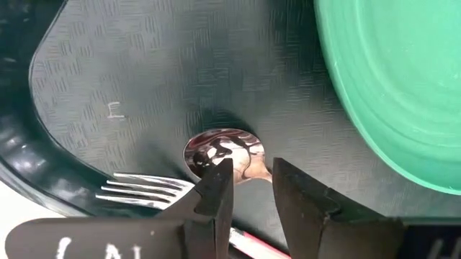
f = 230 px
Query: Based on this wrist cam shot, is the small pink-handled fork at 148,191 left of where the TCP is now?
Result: Yes.
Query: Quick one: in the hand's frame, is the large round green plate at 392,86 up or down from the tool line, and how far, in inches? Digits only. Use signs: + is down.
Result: -1.3
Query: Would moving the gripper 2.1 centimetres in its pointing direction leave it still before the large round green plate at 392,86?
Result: Yes.
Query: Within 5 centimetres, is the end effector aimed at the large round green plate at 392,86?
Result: No.
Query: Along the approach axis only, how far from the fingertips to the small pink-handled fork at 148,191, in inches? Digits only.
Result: 1.2
